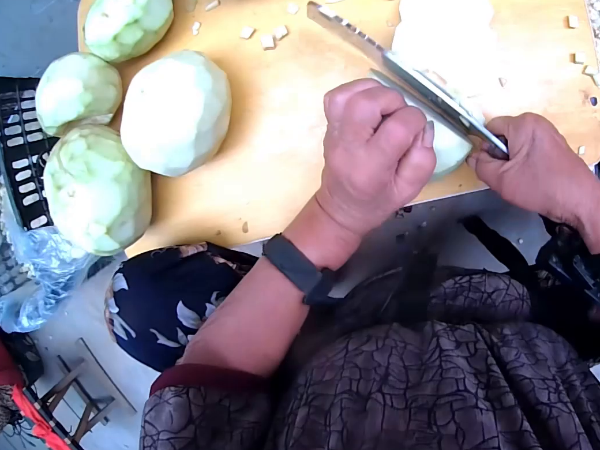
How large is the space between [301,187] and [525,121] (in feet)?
0.722

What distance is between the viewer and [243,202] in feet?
1.223

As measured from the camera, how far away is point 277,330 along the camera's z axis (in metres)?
0.276

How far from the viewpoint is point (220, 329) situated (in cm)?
27.3

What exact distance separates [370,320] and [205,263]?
0.170 meters

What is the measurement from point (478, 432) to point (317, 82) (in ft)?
1.040

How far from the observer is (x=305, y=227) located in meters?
0.290

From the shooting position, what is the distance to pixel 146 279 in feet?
0.945

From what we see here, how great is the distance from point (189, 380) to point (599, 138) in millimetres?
456

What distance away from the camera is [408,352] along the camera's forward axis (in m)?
0.240

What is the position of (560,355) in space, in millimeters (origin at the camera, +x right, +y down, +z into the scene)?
(200, 106, 210)

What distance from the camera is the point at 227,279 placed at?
34.2 centimetres

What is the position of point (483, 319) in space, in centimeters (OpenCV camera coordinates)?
(17.9, 9.5, 31.0)

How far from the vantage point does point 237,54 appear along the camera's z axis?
330 mm

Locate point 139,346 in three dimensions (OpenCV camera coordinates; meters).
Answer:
(-0.149, 0.101, 0.280)

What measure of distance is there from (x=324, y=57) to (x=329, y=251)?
18.5 cm

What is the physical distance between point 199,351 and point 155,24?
296 mm

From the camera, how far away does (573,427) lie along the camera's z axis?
137 mm
